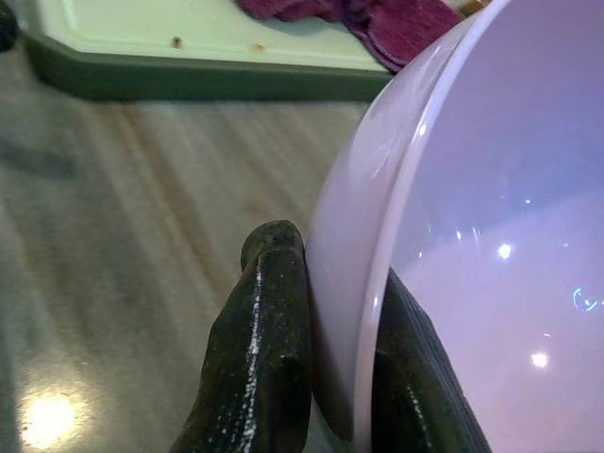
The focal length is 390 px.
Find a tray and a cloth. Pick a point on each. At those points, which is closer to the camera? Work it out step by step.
Tray: pixel (190, 56), depth ~ 22.5 cm
Cloth: pixel (378, 18), depth ~ 30.0 cm
Compare the depths: 22.5 < 30.0
Closer: tray
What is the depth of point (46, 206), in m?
0.173
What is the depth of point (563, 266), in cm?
15.0
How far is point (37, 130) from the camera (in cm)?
19.5
